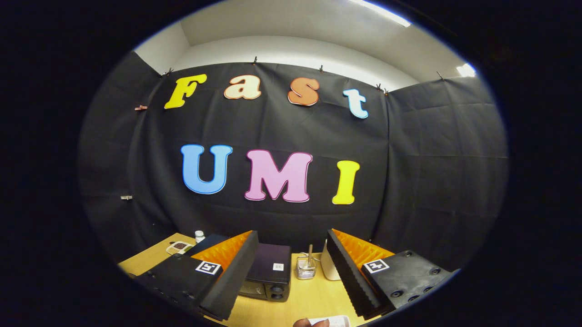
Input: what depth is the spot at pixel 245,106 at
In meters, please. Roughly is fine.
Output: Approximately 0.78 meters
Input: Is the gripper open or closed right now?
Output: It is open.
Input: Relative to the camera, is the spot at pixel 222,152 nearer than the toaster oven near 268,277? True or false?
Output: False
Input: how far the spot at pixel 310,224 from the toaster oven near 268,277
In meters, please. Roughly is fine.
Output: Approximately 0.58 meters
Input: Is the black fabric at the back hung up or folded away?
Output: The black fabric is hung up and spread out like a curtain.
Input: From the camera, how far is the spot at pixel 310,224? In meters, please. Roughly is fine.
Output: Approximately 0.86 meters
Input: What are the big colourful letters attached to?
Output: The letters are on a black cloth backdrop hung behind the table.
